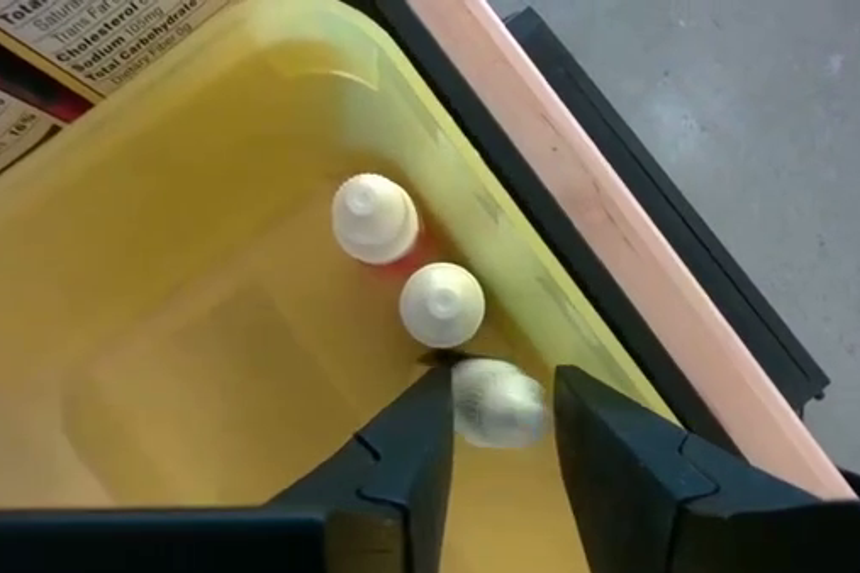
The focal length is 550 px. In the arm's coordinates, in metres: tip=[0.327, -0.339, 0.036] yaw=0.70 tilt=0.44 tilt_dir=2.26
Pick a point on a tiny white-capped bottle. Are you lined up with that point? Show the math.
Tiny white-capped bottle: at (443, 305)
Where the gripper would land: (514, 395)
Gap right in the image ≈ -0.014 m
Gap up in the image ≈ 0.017 m
Image right, in the arm's axes = (cos(yaw), sin(yaw)) = (cos(0.70), sin(0.70)) = (0.765, 0.644)
Image up, in the arm's axes = (-sin(yaw), cos(yaw)) = (-0.644, 0.765)
Move = gap right · image right + gap up · image up = -0.014 · (0.765, 0.644) + 0.017 · (-0.644, 0.765) = (-0.022, 0.004) m
Target = tip + move = (0.327, -0.339) + (-0.022, 0.004) = (0.305, -0.335) m
Length of the move = √((-0.022)² + 0.004²) = 0.022 m
Lined up (within 0.02 m)? 0.022 ≥ 0.02, so no
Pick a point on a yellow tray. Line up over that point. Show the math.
Yellow tray: at (168, 348)
Where the gripper would land: (514, 395)
Gap right in the image ≈ -0.087 m
Gap up in the image ≈ 0.009 m
Image right, in the arm's axes = (cos(yaw), sin(yaw)) = (cos(0.70), sin(0.70)) = (0.765, 0.644)
Image up, in the arm's axes = (-sin(yaw), cos(yaw)) = (-0.644, 0.765)
Move = gap right · image right + gap up · image up = -0.087 · (0.765, 0.644) + 0.009 · (-0.644, 0.765) = (-0.072, -0.049) m
Target = tip + move = (0.327, -0.339) + (-0.072, -0.049) = (0.255, -0.388) m
Length of the move = √((-0.072)² + (-0.049)²) = 0.087 m
Already lined up (within 0.02 m)? 0.087 ≥ 0.02, so no
